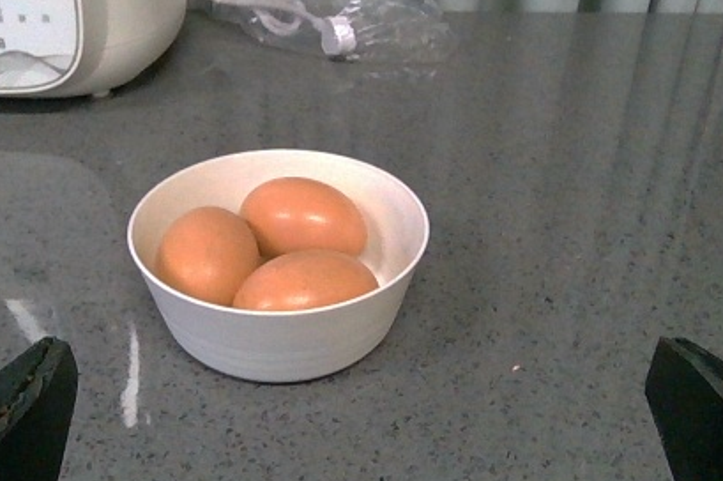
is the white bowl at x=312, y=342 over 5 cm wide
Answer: yes
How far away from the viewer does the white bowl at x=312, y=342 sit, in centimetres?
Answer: Close to 24.1 cm.
